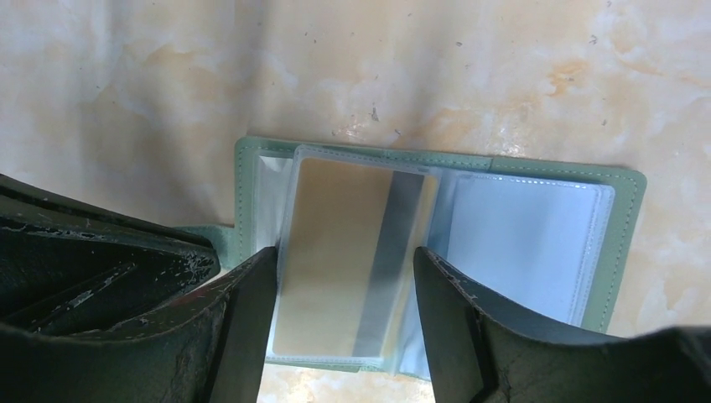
Question: Swinging the camera left or right: which one points it more at the sage-green card holder near (548, 167)?
Answer: right

Question: Which way, right or left, should you tell someone standing behind the camera and facing the same way to turn so the sage-green card holder near (548, 167) is straight ahead?
Answer: right

